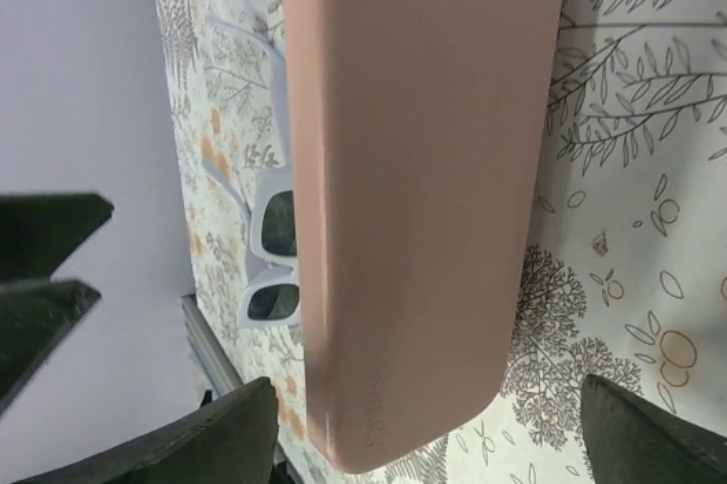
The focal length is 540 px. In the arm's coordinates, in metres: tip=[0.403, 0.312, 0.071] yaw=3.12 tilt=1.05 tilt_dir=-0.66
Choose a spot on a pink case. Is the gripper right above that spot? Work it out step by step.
Pink case: pixel (419, 84)
Where the gripper would land: (426, 390)
Offset right in the image ≈ 0.010 m
Offset up in the image ≈ 0.076 m
Image right, in the arm's axes = (cos(yaw), sin(yaw)) = (cos(3.12), sin(3.12)) = (-1.000, 0.022)
Image up, in the arm's axes = (-sin(yaw), cos(yaw)) = (-0.022, -1.000)
Move = offset right · image right + offset up · image up = 0.010 · (-1.000, 0.022) + 0.076 · (-0.022, -1.000) = (-0.012, -0.076) m
Goal = tip + move = (0.403, 0.312) + (-0.012, -0.076) = (0.391, 0.236) m
Distance to move = √((-0.012)² + (-0.076)²) = 0.077 m
Lined up (within 0.02 m)? 0.077 ≥ 0.02, so no
